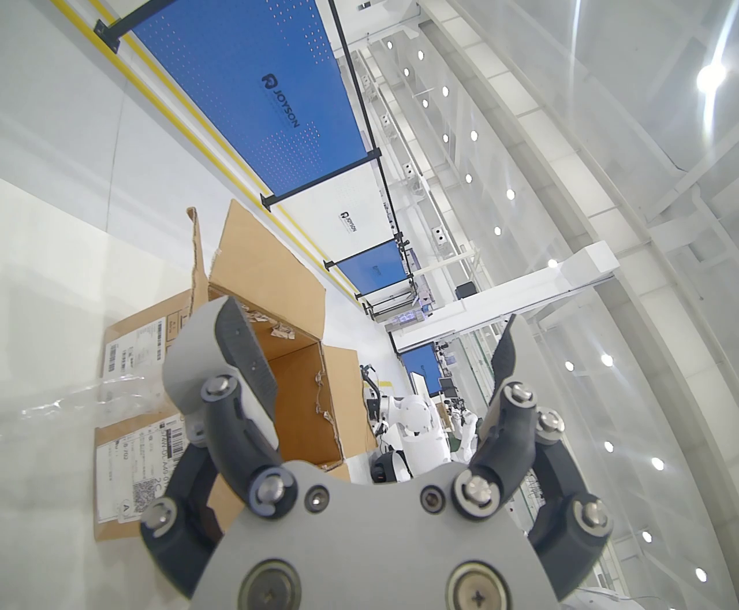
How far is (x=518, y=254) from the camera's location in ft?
20.933

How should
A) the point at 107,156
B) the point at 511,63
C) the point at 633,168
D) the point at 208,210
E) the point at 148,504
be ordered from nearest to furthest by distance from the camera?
the point at 148,504
the point at 107,156
the point at 208,210
the point at 633,168
the point at 511,63

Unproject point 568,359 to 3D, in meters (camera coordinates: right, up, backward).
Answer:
(4.243, -1.204, -5.965)

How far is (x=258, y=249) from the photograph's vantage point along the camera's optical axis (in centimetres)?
39.9

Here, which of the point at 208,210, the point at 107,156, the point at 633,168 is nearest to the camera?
the point at 107,156

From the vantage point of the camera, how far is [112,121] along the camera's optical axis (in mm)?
1180

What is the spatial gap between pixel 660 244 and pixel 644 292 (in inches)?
31.54

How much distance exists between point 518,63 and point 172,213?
23.913 feet

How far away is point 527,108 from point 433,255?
355.0 centimetres

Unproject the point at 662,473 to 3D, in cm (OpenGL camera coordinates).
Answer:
(497.9, -294.3, -427.3)

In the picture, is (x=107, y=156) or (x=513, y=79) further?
(x=513, y=79)

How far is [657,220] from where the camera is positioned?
401.9cm

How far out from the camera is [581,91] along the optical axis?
443.9 cm

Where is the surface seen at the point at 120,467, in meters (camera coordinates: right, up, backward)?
(-0.257, -0.163, -0.259)

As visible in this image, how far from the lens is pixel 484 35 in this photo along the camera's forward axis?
5878mm

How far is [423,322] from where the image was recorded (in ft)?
19.612

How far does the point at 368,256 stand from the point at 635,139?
454.9 cm

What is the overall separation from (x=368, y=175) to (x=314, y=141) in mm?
621

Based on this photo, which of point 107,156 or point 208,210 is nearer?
point 107,156

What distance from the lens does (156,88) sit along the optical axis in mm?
1516

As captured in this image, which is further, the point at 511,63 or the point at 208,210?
the point at 511,63

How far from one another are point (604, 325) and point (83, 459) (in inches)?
264.17

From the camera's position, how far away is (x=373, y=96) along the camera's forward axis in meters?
7.619
